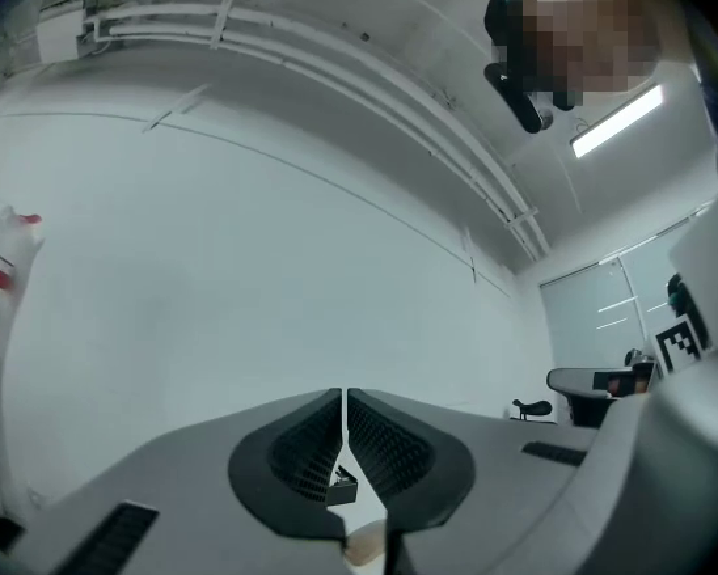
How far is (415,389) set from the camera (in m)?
0.87

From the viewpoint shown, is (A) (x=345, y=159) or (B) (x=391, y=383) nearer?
(B) (x=391, y=383)

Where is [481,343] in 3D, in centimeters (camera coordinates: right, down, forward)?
(91.2, 40.7, 131.8)

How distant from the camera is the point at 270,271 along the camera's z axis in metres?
0.72

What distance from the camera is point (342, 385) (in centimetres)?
70.2

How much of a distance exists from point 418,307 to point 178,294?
1097mm

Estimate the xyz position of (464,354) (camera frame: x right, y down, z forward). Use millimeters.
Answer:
(685, 424, 1164)

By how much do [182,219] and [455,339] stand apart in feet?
5.05

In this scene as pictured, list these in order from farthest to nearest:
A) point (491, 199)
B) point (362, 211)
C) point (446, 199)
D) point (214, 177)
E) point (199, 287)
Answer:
point (446, 199)
point (491, 199)
point (362, 211)
point (214, 177)
point (199, 287)

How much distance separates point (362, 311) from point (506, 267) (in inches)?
92.74

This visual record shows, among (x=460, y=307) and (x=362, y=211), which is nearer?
(x=362, y=211)

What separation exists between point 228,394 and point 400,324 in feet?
2.58

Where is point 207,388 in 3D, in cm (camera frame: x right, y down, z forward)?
(-46.7, 31.3, 47.1)

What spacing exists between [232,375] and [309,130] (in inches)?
64.10

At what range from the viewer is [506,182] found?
1.45 meters

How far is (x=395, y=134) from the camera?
1785mm

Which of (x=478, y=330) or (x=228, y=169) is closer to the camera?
(x=228, y=169)

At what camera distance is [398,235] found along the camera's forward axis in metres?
1.23

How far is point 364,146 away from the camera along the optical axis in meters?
1.51

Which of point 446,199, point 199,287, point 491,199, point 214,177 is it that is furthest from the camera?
point 446,199

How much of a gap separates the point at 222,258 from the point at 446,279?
1314mm

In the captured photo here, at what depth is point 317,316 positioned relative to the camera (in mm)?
757

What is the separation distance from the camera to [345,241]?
0.98 meters
